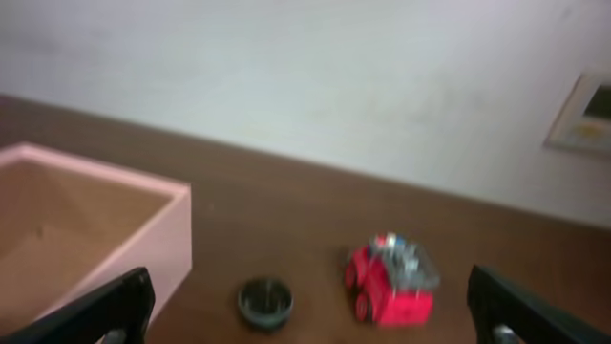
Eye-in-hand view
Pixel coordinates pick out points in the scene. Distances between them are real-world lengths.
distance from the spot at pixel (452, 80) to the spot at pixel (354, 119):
18.1cm.
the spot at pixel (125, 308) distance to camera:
8.0cm.
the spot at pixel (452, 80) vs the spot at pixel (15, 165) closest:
The spot at pixel (15, 165).
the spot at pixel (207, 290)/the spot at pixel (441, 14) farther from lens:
The spot at pixel (441, 14).
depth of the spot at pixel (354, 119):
59.7cm.
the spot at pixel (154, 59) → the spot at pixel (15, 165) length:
38.6cm.
